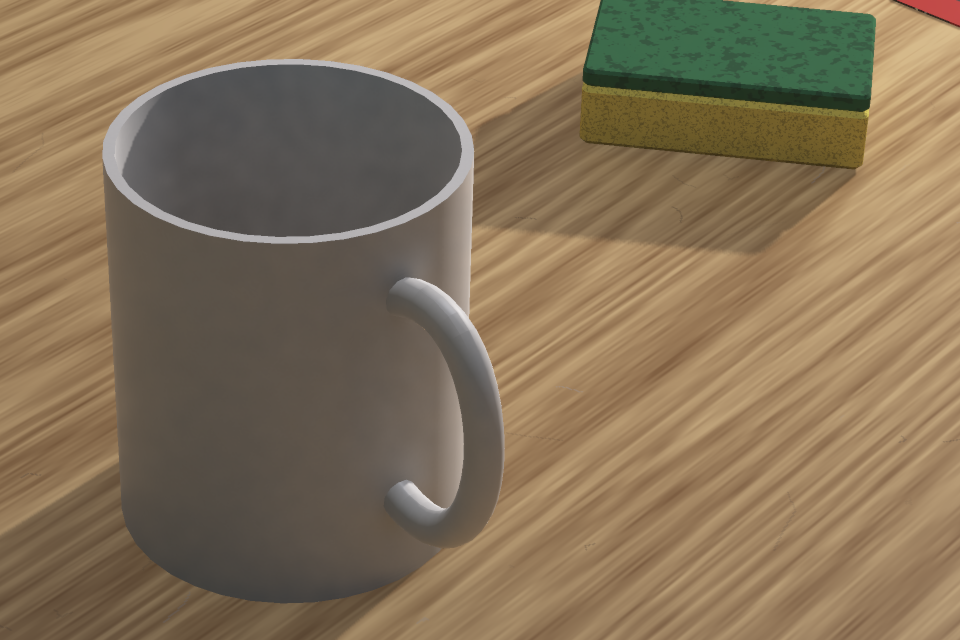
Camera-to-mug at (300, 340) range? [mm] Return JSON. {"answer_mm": 653}
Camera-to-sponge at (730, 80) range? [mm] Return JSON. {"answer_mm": 879}
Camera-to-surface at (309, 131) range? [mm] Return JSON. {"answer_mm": 722}
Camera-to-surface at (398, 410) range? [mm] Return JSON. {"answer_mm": 676}
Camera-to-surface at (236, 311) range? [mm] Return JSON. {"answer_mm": 649}
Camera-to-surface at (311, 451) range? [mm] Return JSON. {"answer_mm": 671}
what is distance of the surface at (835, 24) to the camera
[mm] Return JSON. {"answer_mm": 914}
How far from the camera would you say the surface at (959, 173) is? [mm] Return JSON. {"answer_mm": 889}
